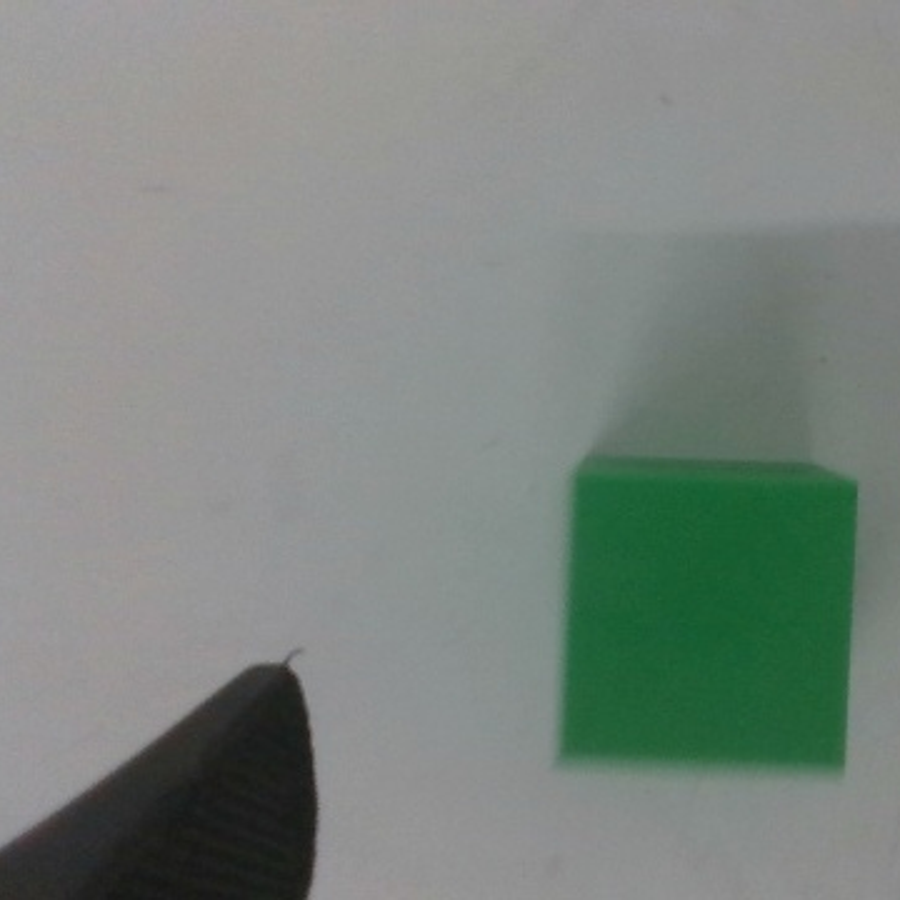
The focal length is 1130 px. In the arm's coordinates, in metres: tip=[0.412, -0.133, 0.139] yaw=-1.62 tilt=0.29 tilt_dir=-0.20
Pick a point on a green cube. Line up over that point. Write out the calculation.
Green cube: pixel (713, 541)
Where the gripper would land: (623, 595)
Gap right in the image ~ 0.016 m
Gap up in the image ~ 0.009 m
Image right, in the arm's axes = (cos(yaw), sin(yaw)) = (cos(-1.62), sin(-1.62)) = (-0.049, -0.999)
Image up, in the arm's axes = (-sin(yaw), cos(yaw)) = (0.999, -0.049)
Move = gap right * image right + gap up * image up = 0.016 * (-0.049, -0.999) + 0.009 * (0.999, -0.049) = (0.008, -0.016) m
Target = tip + move = (0.412, -0.133) + (0.008, -0.016) = (0.420, -0.149) m
Length of the move = sqrt(0.008**2 + (-0.016)**2) = 0.018 m
Lined up to begin with (within 0.02 m)? 0.018 < 0.02, so yes
